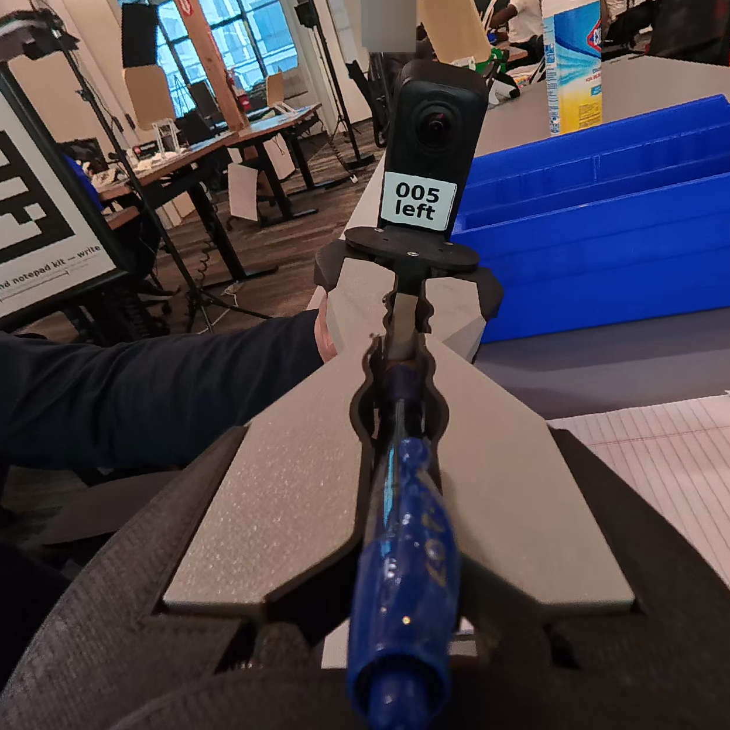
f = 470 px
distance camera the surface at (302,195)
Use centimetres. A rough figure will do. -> about 512 cm
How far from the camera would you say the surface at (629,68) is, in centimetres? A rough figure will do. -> about 125 cm
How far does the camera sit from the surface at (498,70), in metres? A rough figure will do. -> about 1.37 m
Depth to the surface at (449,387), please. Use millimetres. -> about 107 mm
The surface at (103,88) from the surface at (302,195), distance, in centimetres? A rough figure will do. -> about 212 cm
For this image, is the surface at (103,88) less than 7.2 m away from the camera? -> yes
